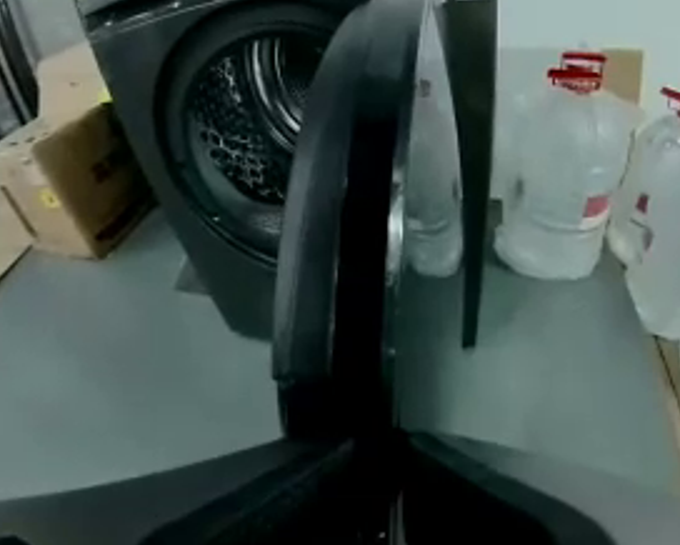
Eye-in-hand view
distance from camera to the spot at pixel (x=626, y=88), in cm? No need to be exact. 91 cm.
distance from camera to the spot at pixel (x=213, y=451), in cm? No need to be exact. 75 cm.
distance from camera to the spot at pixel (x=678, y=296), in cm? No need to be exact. 67 cm.
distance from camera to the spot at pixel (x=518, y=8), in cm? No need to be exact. 89 cm.
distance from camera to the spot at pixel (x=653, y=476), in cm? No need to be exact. 51 cm.
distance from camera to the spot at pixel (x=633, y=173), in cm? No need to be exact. 83 cm.
